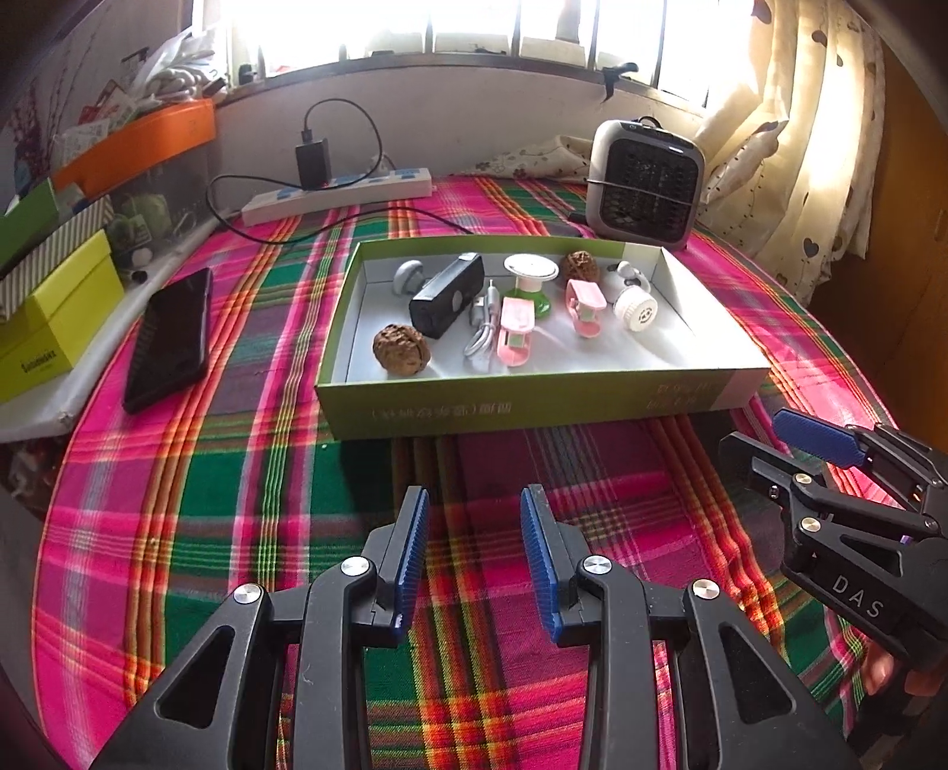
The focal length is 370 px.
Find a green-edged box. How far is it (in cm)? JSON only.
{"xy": [703, 340], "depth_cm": 22.0}
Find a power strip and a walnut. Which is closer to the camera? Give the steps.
Power strip: pixel (406, 183), depth ≈ 38.8 cm
Walnut: pixel (400, 346), depth ≈ 17.1 cm
Depths: 17.1 < 38.8
Closer to the camera: walnut
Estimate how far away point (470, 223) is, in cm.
34.0
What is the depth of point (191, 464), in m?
0.15
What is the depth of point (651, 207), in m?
0.29
